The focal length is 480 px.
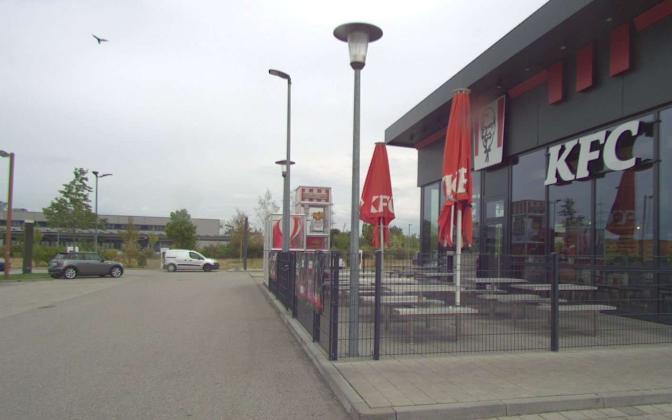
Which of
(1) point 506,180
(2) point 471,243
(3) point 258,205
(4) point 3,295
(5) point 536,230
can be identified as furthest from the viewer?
(3) point 258,205

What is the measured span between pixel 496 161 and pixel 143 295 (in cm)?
1217

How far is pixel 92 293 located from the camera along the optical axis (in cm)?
1769

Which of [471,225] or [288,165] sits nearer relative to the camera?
[471,225]

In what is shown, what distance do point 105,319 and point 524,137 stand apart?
11.5 m

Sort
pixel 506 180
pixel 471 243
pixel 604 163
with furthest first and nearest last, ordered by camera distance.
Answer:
pixel 506 180, pixel 604 163, pixel 471 243

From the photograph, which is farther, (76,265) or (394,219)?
(76,265)

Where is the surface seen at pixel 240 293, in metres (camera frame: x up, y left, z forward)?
(-2.76, 3.21, 16.06)

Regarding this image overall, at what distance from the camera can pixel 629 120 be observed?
959 cm

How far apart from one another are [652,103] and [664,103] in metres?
0.22

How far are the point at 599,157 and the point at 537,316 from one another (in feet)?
12.3

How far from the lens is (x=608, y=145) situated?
10025 millimetres

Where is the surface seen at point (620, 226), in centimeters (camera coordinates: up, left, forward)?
(-49, -886, 1451)

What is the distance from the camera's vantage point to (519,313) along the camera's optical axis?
32.9 ft

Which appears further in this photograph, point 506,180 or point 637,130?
point 506,180

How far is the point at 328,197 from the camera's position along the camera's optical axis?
1862cm

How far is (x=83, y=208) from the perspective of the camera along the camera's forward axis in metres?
29.6

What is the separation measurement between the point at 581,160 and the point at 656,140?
8.44 ft

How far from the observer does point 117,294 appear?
1677 centimetres

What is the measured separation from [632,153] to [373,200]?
6.07m

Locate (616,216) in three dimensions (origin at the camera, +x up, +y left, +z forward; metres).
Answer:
(-0.19, -8.81, 14.67)

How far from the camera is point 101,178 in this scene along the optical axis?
99.0 ft

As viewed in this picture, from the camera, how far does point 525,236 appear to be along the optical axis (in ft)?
66.4
